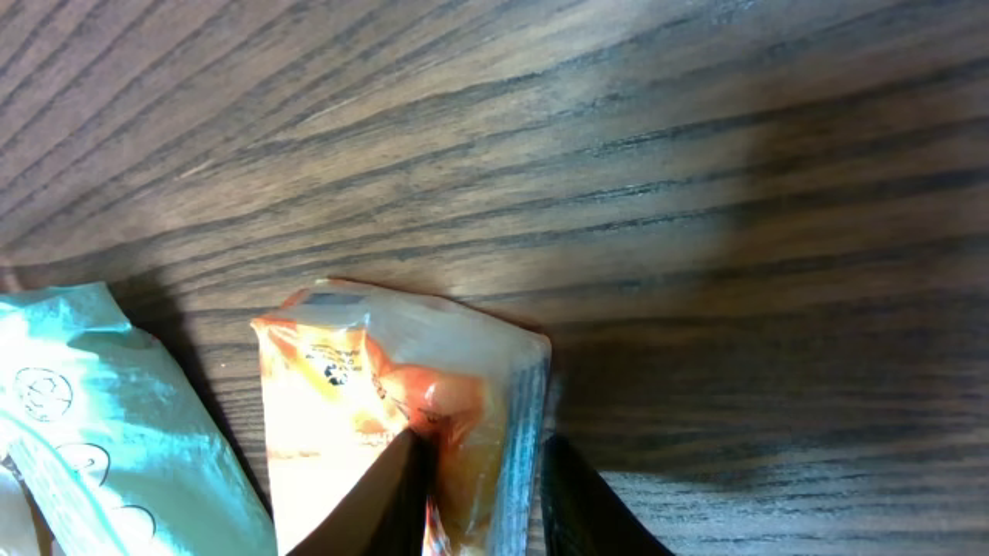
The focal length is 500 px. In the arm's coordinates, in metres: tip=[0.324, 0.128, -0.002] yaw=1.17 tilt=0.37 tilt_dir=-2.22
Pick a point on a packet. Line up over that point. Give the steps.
Packet: at (390, 362)
Spot straight below the gripper: (489, 459)
Gap right in the picture ≈ -0.016 m
Gap up in the picture ≈ 0.020 m
Picture right, in the arm's axes = (cos(yaw), sin(yaw)) = (cos(1.17), sin(1.17)) = (0.390, 0.921)
Picture up, in the arm's axes = (-sin(yaw), cos(yaw)) = (-0.921, 0.390)
Move = gap right × picture right + gap up × picture up = -0.016 × (0.390, 0.921) + 0.020 × (-0.921, 0.390) = (-0.025, -0.007) m
Goal = tip + move = (0.324, 0.128) + (-0.025, -0.007) = (0.299, 0.121) m
Length of the move = √((-0.025)² + (-0.007)²) = 0.026 m
Lined up already (within 0.02 m)? 0.026 ≥ 0.02, so no
